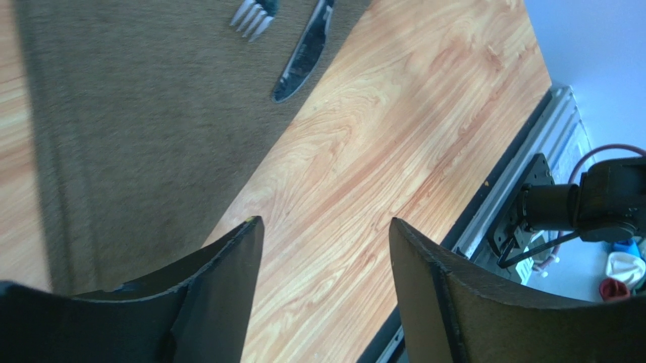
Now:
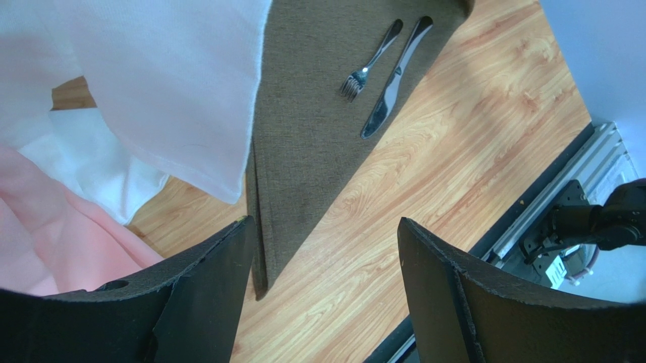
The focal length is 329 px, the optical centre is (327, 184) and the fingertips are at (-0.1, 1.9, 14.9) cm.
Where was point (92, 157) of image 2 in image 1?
out of view
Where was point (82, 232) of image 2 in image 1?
out of view
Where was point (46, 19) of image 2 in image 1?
out of view
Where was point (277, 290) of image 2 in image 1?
out of view
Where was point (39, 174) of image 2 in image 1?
out of view
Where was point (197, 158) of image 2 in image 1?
out of view
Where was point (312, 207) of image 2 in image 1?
[183, 225]
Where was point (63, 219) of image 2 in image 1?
out of view
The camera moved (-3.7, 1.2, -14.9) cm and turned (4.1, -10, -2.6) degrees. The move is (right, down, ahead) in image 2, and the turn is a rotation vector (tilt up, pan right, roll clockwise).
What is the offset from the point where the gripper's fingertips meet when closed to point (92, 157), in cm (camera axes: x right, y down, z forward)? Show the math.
In image 1: out of view, so can't triangulate
Depth ~ 27.3 cm
Right of the camera ~ -19.8 cm
Down from the camera ~ -2.3 cm
Offset = (right, down, depth) - fingertips = (-19.8, -2.3, 27.3) - (-0.1, 1.9, 14.9) = (-19.7, -4.2, 12.4) cm
Would closing now pinch that exact spot? no
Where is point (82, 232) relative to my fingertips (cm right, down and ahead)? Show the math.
In image 1: out of view, so can't triangulate
Depth ~ 25.0 cm
Right of the camera ~ -18.9 cm
Down from the camera ~ 3.7 cm
Offset = (right, down, depth) - fingertips = (-18.9, 3.7, 25.0) - (-0.1, 1.9, 14.9) = (-18.8, 1.8, 10.1) cm
Would closing now pinch that exact spot? no
